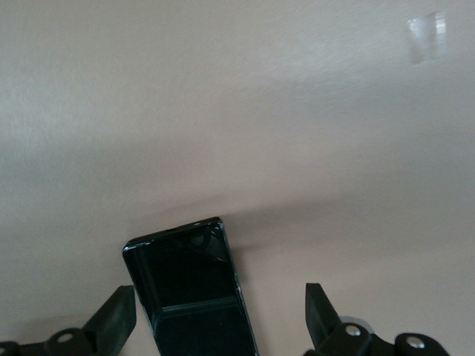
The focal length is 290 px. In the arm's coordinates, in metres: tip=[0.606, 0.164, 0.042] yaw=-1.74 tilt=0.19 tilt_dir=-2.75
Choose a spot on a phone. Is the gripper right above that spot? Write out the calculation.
Phone: pixel (182, 271)
Spot straight below the gripper: (219, 255)
Gap right in the image ≈ -0.027 m
Gap up in the image ≈ -0.011 m
Image right, in the arm's axes = (cos(yaw), sin(yaw)) = (cos(-1.74), sin(-1.74)) = (-0.168, -0.986)
Image up, in the arm's axes = (-sin(yaw), cos(yaw)) = (0.986, -0.168)
Move = gap right × image right + gap up × image up = -0.027 × (-0.168, -0.986) + (-0.011) × (0.986, -0.168) = (-0.006, 0.028) m
New position = tip + move = (0.606, 0.164) + (-0.006, 0.028) = (0.600, 0.192) m
Length of the move = √((-0.006)² + 0.028²) = 0.029 m
Lined up (within 0.02 m)? 0.029 ≥ 0.02, so no
